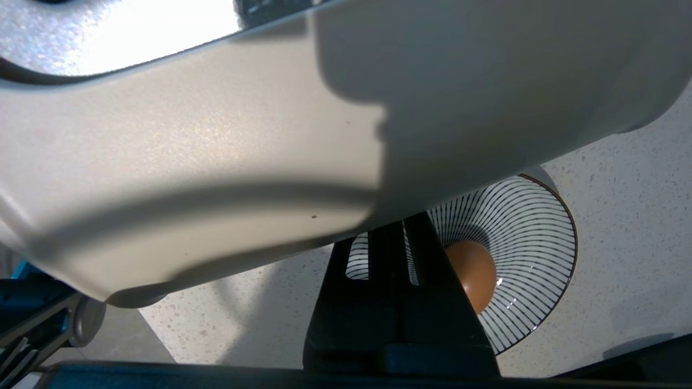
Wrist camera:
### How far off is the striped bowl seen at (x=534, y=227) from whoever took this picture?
The depth is 25 cm.

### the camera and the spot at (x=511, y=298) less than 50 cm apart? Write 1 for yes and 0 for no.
1

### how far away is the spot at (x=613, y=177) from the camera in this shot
Roughly 26 cm from the viewpoint.

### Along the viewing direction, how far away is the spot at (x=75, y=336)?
56 cm, roughly.

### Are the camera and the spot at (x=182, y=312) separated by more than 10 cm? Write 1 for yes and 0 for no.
1

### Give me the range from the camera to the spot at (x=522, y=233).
The camera is 26 cm from the spot at (x=522, y=233).

